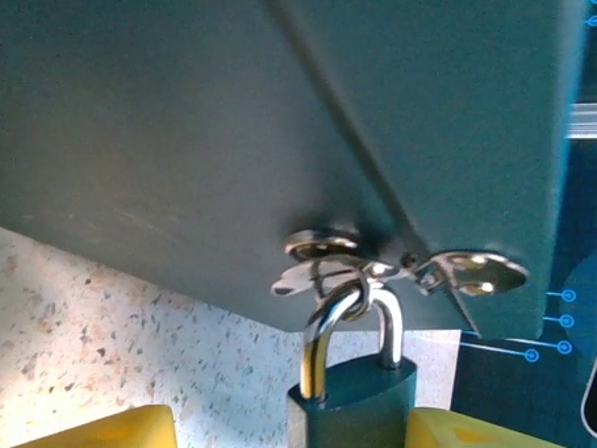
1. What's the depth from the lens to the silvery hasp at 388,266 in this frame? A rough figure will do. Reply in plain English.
Estimated at 0.08 meters.
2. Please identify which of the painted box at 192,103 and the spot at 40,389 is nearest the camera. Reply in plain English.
The painted box at 192,103 sits closer.
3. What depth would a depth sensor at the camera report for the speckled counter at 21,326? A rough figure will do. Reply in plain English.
Its depth is about 0.10 meters.
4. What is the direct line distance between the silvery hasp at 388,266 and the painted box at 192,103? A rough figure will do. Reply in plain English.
My estimate is 0.05 meters.
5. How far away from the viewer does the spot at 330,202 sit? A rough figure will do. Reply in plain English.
The camera is 0.06 meters from the spot at 330,202.
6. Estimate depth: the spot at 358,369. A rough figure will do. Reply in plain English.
The camera is 0.09 meters from the spot at 358,369.
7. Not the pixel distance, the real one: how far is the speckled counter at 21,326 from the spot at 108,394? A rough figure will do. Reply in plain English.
Close to 0.03 meters.
